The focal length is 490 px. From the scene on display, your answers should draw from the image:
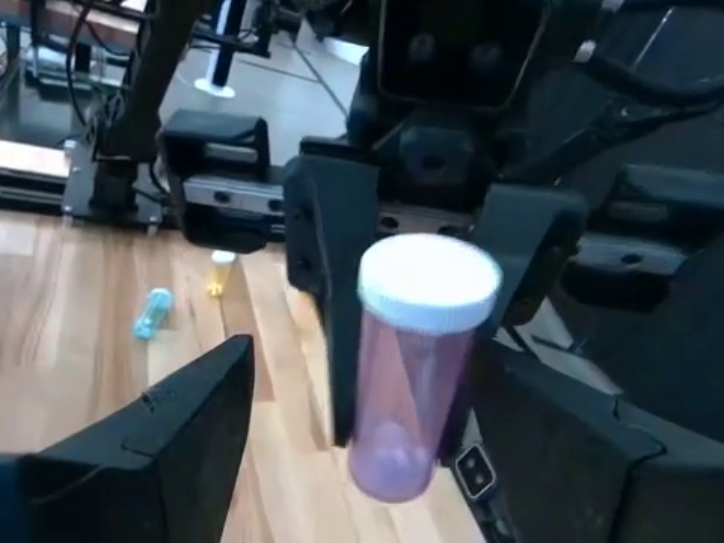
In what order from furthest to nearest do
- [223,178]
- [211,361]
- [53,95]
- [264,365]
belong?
1. [53,95]
2. [264,365]
3. [223,178]
4. [211,361]

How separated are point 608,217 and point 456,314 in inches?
4.72

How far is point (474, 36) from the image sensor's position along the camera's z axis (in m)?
0.17

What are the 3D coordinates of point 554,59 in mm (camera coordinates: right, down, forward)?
(63, -70, 167)

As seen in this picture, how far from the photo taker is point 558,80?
17.2 cm

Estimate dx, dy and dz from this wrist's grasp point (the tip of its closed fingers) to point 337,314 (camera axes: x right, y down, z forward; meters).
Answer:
(-0.009, -0.008, 0.026)

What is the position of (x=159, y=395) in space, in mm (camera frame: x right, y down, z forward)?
(-31, 19, 72)

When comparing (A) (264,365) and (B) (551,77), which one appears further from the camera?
(A) (264,365)

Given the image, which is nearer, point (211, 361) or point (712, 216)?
point (211, 361)

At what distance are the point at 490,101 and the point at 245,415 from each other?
14.1cm

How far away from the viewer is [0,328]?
0.46 metres

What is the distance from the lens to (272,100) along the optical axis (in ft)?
11.76

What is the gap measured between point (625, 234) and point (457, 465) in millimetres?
410

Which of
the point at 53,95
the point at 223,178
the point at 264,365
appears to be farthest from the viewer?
the point at 53,95

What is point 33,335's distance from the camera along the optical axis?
0.46m

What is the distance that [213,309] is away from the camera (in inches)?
23.32

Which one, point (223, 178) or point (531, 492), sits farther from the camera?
point (223, 178)

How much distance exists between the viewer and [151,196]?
66.3 centimetres

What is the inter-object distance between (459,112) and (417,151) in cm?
2.1

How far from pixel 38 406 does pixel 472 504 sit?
1.415 ft

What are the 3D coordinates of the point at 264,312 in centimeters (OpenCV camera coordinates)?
(-12.7, 5.4, 62.5)

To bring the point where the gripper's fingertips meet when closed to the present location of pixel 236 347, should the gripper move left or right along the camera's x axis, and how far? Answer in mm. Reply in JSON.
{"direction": "left", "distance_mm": 27}

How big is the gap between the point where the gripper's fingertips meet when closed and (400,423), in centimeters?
1.6

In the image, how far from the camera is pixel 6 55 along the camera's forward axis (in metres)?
2.08

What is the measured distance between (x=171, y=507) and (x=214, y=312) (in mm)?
554

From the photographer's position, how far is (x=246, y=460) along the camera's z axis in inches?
17.83

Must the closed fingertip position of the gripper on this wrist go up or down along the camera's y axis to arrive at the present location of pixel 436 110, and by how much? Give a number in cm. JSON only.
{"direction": "up", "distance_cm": 7.8}
